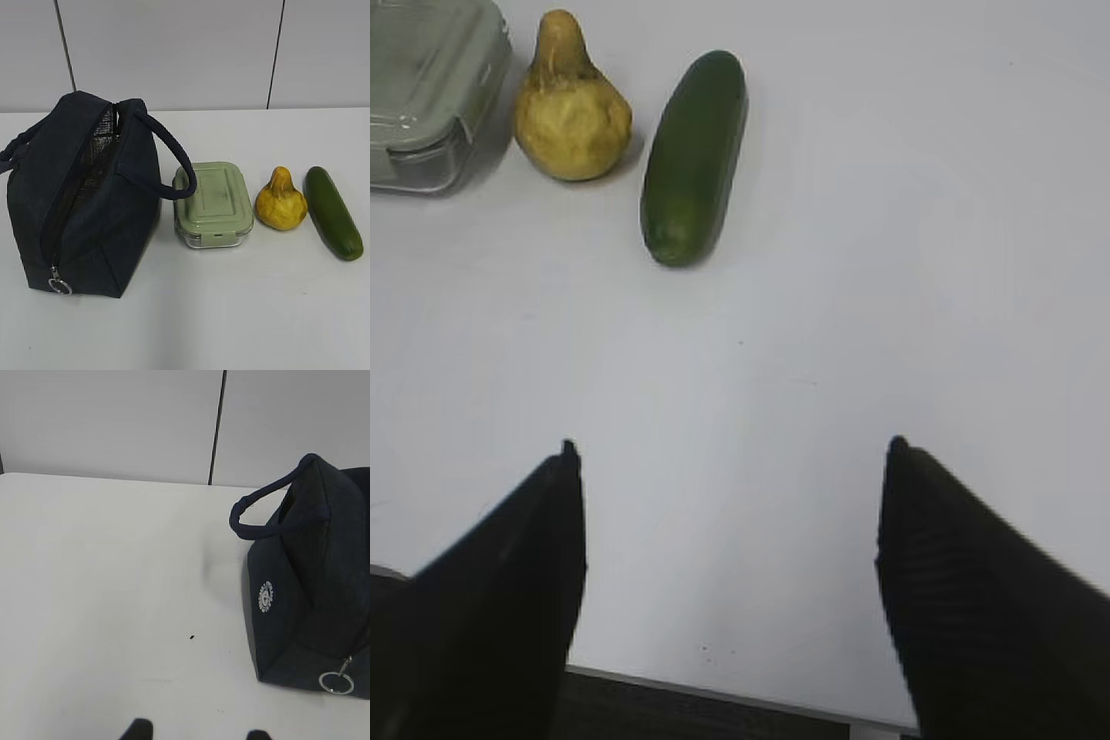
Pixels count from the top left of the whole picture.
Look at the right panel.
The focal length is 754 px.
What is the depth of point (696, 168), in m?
0.419
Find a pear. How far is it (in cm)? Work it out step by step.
Position in the image: (571, 108)
Opposite edges: (514, 131), (604, 75)
Size in the image = sqrt((604 - 514)^2 + (131 - 75)^2) = 106 px
Physical size ≈ 6.0 cm
Depth = focal length * physical size / size in the image = 754 * 6.0 / 106 = 42.7 cm
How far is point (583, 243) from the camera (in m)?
0.432
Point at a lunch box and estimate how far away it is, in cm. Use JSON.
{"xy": [395, 89], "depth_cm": 41.1}
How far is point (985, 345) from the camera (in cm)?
39.8
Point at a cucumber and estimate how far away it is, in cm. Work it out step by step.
Position in the image: (694, 152)
Opposite edges: (651, 148), (734, 168)
Size in the image = sqrt((734 - 651)^2 + (168 - 148)^2) = 85 px
Physical size ≈ 5.0 cm
Depth = focal length * physical size / size in the image = 754 * 5.0 / 85 = 44.4 cm
